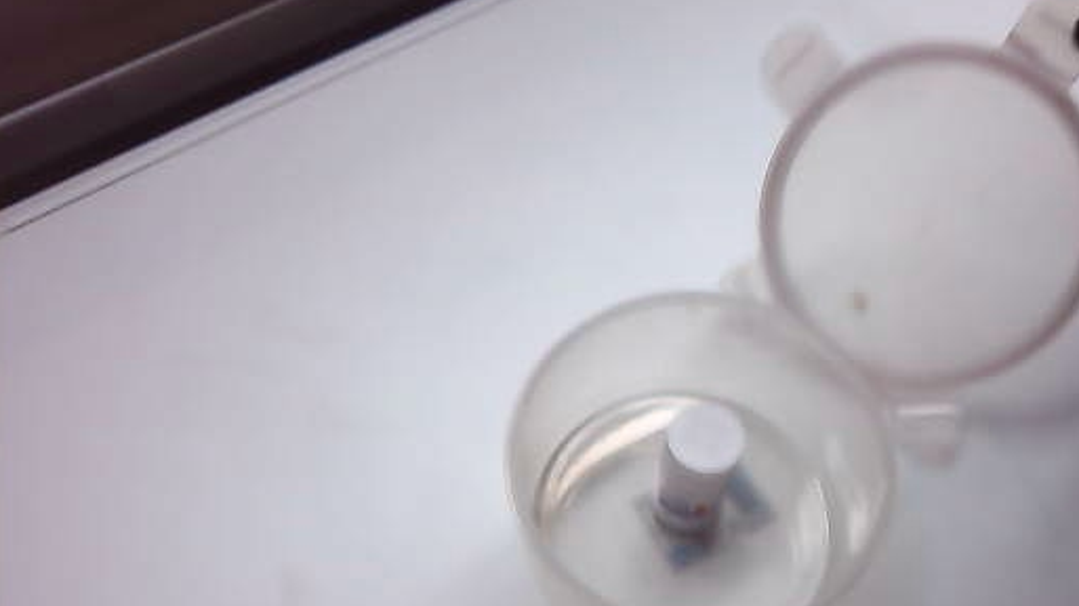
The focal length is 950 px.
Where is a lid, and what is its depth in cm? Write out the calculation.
Location: (934, 211)
Edges: (806, 105), (1069, 312)
Size in pixels = sqrt((1069 - 806)^2 + (312 - 105)^2) = 335 px
Real size ≈ 14.2 cm
Depth = focal length * real size / size in pixels = 950 * 14.2 / 335 = 40.3 cm
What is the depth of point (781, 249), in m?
0.43
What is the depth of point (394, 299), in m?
0.47
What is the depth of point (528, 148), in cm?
52.6
